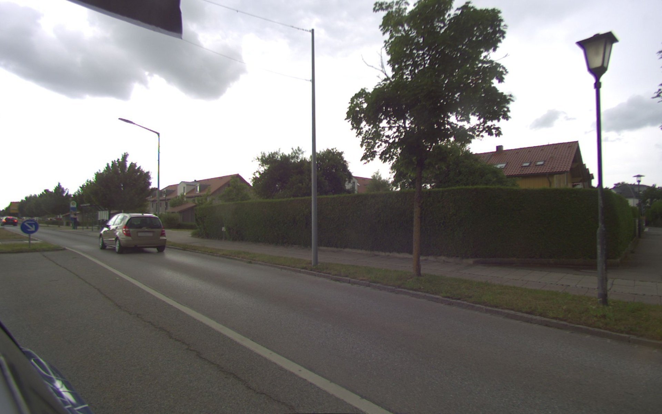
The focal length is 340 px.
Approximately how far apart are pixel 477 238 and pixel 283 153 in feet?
59.0

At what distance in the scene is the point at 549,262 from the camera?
9903 mm

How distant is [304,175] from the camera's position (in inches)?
898

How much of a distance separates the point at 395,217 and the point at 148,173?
28.8m

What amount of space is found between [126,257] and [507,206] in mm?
12815

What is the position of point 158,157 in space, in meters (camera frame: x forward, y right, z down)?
(20.00, -9.76, -2.75)

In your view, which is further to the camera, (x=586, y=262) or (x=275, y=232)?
(x=275, y=232)

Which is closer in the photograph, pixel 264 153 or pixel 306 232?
pixel 306 232

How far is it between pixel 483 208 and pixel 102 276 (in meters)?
10.0

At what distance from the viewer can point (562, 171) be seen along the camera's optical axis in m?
26.0

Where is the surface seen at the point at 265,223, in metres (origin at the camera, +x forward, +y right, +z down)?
(16.06, -2.82, 0.79)

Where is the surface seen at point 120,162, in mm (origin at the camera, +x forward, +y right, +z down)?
(32878, -19629, -3997)

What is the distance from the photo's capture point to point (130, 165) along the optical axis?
109ft

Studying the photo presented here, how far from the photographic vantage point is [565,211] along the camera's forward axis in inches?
388

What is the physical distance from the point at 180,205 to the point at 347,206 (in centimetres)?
4095

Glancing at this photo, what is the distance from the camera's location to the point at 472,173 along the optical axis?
16.4 metres

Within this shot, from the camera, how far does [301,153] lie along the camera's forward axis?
83.7 feet

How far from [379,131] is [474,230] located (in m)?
4.16

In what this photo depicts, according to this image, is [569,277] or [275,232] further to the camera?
[275,232]

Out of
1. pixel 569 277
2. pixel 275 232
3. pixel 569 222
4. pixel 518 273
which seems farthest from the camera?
pixel 275 232

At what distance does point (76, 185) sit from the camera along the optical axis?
44843mm

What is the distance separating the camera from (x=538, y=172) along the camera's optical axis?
89.1ft

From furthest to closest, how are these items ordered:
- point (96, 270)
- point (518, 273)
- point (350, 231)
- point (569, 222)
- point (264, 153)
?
point (264, 153) > point (350, 231) > point (569, 222) > point (96, 270) > point (518, 273)
